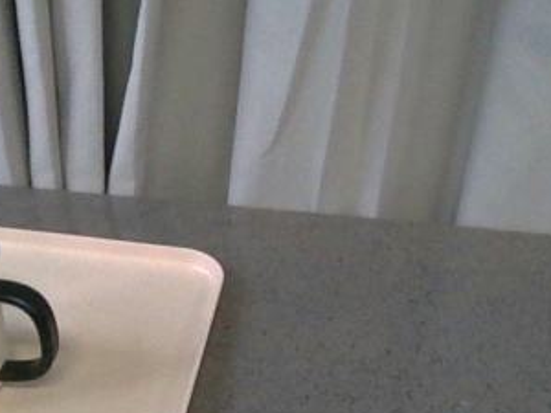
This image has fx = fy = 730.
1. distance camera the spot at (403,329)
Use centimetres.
Roughly 50.1 cm.
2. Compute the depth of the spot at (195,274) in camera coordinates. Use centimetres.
Roughly 54.3 cm.
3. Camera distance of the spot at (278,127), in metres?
Roughly 0.586 m.
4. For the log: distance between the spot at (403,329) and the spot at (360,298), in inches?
Roughly 1.7 in.
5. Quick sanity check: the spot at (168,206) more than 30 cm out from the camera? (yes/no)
Yes.
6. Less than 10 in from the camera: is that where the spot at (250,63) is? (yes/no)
No.
